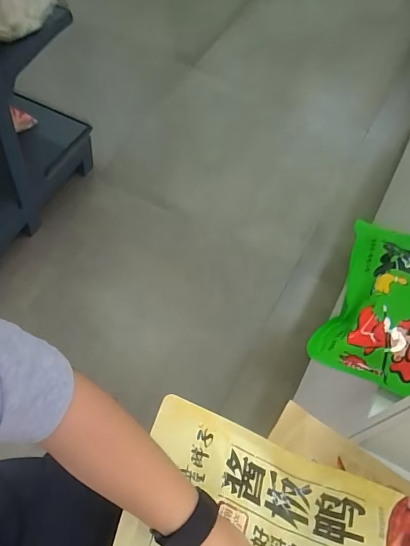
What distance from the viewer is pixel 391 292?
69.7 cm

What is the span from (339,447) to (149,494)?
1.047 feet

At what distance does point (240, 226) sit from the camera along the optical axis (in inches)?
67.81

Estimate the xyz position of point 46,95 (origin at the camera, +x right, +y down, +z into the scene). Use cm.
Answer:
(-68.6, -72.7, 190.0)

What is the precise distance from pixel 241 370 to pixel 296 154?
914 millimetres

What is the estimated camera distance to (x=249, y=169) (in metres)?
1.783

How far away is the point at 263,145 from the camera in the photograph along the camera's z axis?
1.807m

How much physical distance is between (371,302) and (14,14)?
98.6 cm

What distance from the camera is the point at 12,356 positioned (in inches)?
10.78

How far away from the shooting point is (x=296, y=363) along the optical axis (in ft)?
4.195

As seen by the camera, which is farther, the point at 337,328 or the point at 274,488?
the point at 337,328

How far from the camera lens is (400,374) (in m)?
0.619

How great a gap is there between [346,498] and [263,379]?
2.680 ft

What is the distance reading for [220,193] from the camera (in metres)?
1.759

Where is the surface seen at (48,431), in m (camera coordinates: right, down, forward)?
(-0.122, 0.123, 0.294)

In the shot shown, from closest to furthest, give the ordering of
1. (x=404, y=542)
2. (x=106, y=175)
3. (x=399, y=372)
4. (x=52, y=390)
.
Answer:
(x=52, y=390)
(x=404, y=542)
(x=399, y=372)
(x=106, y=175)

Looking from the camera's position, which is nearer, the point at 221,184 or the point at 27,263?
the point at 27,263

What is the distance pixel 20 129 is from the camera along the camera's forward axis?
4.548 feet

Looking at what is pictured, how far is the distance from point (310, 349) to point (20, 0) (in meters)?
0.979

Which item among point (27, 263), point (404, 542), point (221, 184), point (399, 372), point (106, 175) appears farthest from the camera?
point (221, 184)

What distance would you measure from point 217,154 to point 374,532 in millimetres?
1534

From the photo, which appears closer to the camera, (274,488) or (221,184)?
(274,488)

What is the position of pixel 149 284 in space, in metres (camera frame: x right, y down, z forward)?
(-0.203, 0.052, 1.502)
